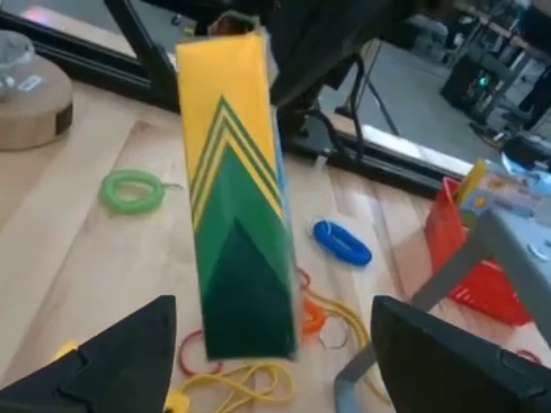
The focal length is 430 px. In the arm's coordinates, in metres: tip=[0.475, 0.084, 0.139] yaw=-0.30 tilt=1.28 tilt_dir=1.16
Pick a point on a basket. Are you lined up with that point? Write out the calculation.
Basket: pixel (484, 293)
Where the gripper would land if it went straight down: (256, 352)
Offset right in the image ≈ 0.269 m
Offset up in the image ≈ 0.199 m
Image right, in the arm's axes = (cos(yaw), sin(yaw)) = (cos(-0.30), sin(-0.30)) = (0.955, -0.296)
Image up, in the arm's axes = (-sin(yaw), cos(yaw)) = (0.296, 0.955)
Move = offset right * image right + offset up * image up = 0.269 * (0.955, -0.296) + 0.199 * (0.296, 0.955) = (0.316, 0.110) m
Target = tip + move = (0.475, 0.084) + (0.316, 0.110) = (0.791, 0.194) m
Length of the move = sqrt(0.316^2 + 0.110^2) = 0.335 m
Lined up (within 0.02 m)? 0.335 >= 0.02, so no
